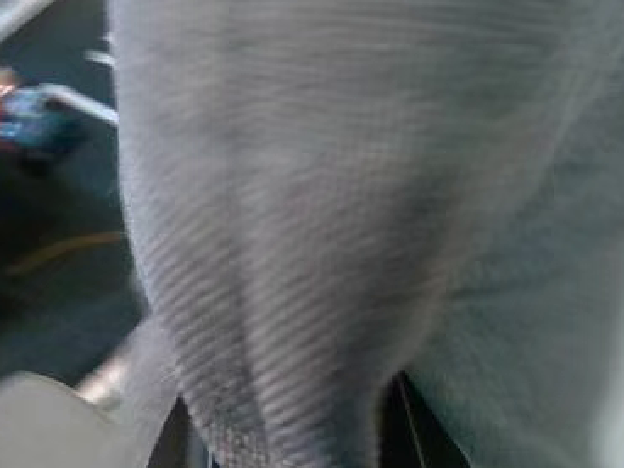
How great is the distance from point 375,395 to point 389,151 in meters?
0.024

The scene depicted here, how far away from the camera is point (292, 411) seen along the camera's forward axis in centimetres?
6.4

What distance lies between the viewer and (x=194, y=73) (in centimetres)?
6.3

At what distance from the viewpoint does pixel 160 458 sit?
6.7 centimetres

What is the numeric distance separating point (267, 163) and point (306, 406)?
0.074 feet

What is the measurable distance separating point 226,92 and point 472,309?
5.0cm

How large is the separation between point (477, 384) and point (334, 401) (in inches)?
1.63

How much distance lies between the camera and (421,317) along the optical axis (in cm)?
6.7

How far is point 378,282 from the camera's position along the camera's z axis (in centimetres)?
6.2

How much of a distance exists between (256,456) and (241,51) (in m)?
0.038

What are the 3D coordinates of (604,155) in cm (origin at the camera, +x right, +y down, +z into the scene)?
(4.2, -1.1, 10.5)

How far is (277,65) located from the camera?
60mm

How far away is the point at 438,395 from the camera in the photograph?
0.086m

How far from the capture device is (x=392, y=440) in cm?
7.1

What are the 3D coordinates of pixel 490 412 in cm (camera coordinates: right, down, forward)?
(2.6, 2.6, 10.4)

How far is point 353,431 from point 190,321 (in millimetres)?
18

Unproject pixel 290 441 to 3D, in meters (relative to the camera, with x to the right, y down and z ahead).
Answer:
(-0.002, 0.019, 0.065)

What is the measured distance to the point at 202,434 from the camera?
0.067 metres
